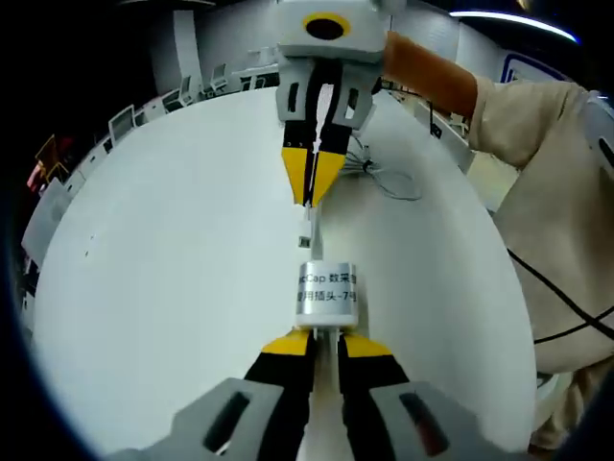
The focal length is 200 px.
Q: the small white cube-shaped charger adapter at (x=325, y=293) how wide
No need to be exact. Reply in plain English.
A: The physical width of the small white cube-shaped charger adapter at (x=325, y=293) comes out to 3 centimetres.
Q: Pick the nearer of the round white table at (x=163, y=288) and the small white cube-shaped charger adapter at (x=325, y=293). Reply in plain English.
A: In this photo, of the round white table at (x=163, y=288) and the small white cube-shaped charger adapter at (x=325, y=293), the one closer to the camera is the small white cube-shaped charger adapter.
